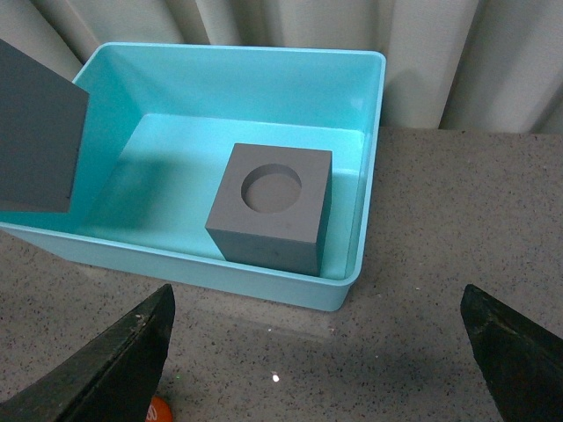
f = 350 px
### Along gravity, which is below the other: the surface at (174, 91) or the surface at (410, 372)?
The one that's lower is the surface at (410, 372).

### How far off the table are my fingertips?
The tool tip's height over the table is 21.9 cm.

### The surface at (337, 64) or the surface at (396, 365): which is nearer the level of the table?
The one that's lower is the surface at (396, 365).

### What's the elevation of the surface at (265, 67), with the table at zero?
The surface at (265, 67) is 8.1 cm above the table.

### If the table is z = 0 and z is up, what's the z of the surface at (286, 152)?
Measured up from the table, the surface at (286, 152) is at 8.3 cm.

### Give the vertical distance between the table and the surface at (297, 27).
The surface at (297, 27) is 11.3 cm above the table.

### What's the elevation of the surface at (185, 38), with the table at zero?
The surface at (185, 38) is 9.5 cm above the table.

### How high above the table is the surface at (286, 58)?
Relative to the table, the height of the surface at (286, 58) is 9.3 cm.

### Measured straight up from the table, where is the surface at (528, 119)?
Measured up from the table, the surface at (528, 119) is at 1.7 cm.

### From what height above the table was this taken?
The camera is 31.7 cm above the table.

